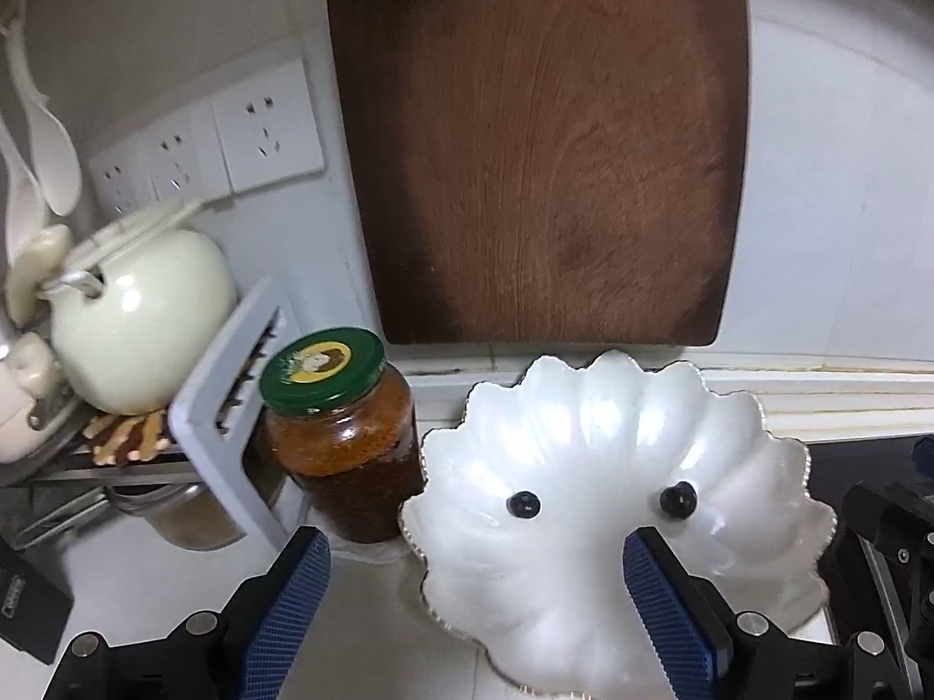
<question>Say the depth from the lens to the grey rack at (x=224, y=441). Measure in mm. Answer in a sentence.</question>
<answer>From where the picture was taken, the grey rack at (x=224, y=441) is about 240 mm away.</answer>
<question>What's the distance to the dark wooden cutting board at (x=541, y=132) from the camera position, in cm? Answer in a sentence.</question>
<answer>In this image, the depth of the dark wooden cutting board at (x=541, y=132) is roughly 24.1 cm.</answer>
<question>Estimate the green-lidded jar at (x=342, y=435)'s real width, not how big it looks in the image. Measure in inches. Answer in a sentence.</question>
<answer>The real-world width of the green-lidded jar at (x=342, y=435) is close to 3.7 in.</answer>
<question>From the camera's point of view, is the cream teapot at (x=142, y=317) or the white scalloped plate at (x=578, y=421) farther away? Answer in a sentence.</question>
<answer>Comparing the white scalloped plate at (x=578, y=421) with the cream teapot at (x=142, y=317), the object at greater depth is the white scalloped plate.</answer>
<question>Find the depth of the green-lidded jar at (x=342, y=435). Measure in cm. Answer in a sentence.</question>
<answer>The distance from the camera to the green-lidded jar at (x=342, y=435) is 25.8 cm.</answer>
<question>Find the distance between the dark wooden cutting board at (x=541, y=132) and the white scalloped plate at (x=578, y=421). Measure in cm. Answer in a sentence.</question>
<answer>The real-world distance between the dark wooden cutting board at (x=541, y=132) and the white scalloped plate at (x=578, y=421) is approximately 22.7 cm.</answer>
